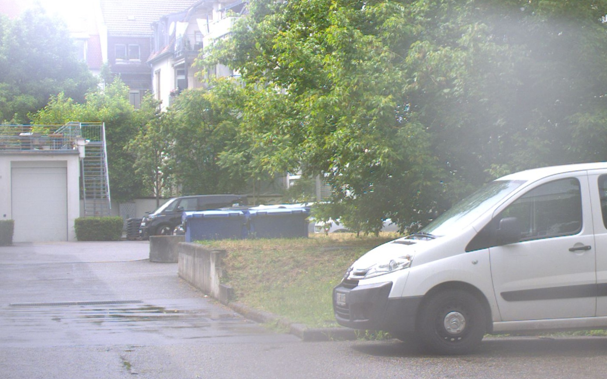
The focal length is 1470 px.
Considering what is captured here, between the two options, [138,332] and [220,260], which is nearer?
[138,332]

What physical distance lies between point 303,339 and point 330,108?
6.62 m

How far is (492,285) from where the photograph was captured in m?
14.4

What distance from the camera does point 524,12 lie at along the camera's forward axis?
74.2ft

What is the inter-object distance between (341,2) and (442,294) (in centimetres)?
1132

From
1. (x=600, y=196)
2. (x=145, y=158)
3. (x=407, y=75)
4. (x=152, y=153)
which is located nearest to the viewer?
(x=600, y=196)

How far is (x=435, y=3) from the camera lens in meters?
23.0

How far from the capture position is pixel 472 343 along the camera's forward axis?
564 inches

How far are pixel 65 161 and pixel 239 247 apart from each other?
138ft

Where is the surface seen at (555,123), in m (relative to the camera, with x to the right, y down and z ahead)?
(3.80, -0.99, 22.13)

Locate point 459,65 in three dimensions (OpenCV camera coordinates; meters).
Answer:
(2.29, -1.81, 21.55)

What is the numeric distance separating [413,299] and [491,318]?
2.70 ft

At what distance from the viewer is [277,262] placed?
76.8 ft

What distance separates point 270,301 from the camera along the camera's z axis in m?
20.8

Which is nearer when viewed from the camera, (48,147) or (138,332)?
(138,332)

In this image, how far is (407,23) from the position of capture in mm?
22961

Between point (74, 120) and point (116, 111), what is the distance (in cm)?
311

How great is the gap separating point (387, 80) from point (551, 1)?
2721 mm

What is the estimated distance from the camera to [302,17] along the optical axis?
27.0 meters

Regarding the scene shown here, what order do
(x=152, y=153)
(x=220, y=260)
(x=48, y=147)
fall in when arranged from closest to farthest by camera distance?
(x=220, y=260) → (x=48, y=147) → (x=152, y=153)

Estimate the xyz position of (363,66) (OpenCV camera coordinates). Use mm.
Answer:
(904, -1841, 22111)

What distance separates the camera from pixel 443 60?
70.6 ft

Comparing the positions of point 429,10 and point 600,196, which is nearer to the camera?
point 600,196
